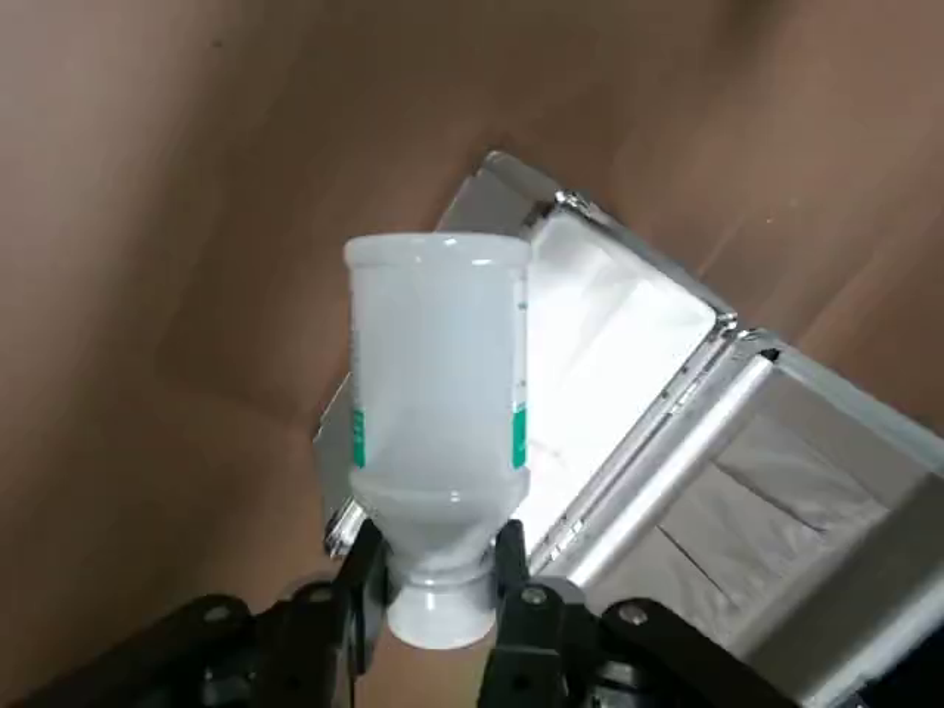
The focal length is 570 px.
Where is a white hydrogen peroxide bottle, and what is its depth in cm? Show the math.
Position in the image: (437, 298)
Edge pixels: (438, 233), (438, 648)
Size in pixels = 648 − 233 = 415 px
Actual size ≈ 9.6 cm
Distance = focal length × actual size ÷ size in pixels = 570 × 9.6 ÷ 415 = 13.2 cm
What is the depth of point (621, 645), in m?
0.097
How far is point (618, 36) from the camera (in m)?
0.359
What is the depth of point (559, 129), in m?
0.378
